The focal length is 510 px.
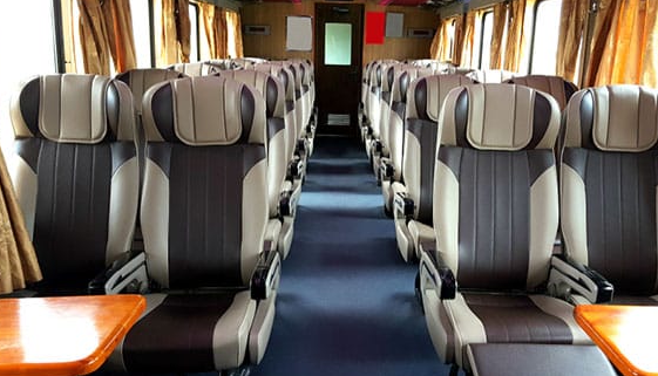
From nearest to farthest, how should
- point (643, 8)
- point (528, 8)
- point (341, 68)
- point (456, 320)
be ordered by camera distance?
point (456, 320), point (643, 8), point (528, 8), point (341, 68)

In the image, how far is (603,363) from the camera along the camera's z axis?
1790mm

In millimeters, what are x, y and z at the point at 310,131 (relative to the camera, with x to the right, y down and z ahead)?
(-234, -718, 6537)

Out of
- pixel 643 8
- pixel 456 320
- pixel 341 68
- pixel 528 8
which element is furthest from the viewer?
pixel 341 68

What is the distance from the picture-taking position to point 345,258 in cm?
394

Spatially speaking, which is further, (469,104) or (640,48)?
(640,48)

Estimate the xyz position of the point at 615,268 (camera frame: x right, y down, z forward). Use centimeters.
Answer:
(128, 36, 224)

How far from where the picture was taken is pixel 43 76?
2.31 m

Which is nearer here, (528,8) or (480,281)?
(480,281)

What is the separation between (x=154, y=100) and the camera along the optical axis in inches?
88.6

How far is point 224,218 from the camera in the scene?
7.42 ft

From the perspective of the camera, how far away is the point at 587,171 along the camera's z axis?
2.23m

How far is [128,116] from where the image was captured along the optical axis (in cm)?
230

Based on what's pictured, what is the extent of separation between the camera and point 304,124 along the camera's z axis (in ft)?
19.5

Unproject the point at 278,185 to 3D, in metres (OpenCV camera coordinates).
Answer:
(-0.33, -0.02, 3.36)

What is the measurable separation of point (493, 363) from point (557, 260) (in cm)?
68

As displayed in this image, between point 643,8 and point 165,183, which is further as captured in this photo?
point 643,8

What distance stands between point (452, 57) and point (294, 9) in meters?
3.26

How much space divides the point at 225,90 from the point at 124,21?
94.2 inches

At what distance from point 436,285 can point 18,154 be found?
1888mm

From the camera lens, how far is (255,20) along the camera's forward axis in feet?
33.2

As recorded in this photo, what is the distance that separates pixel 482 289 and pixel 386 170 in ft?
6.13

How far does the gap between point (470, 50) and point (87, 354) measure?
7883 mm
